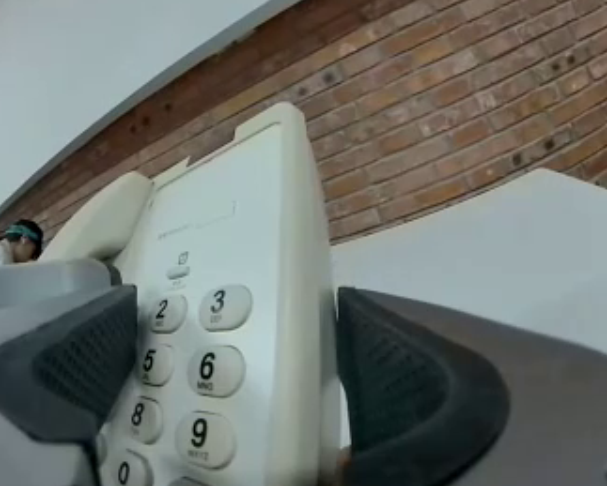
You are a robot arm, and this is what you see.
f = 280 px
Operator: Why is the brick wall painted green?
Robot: It isn't green; it's reddish-brown.
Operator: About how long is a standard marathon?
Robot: A standard marathon is about 42.2 kilometres, or 26.2 miles, long.
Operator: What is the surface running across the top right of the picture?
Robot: It is a brick wall.
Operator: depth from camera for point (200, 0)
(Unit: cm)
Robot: approx. 53.0 cm
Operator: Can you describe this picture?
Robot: A cream push-button telephone sits between the dark textured fingers of a gripper, with a brick wall behind it and part of a person's head at the left edge.
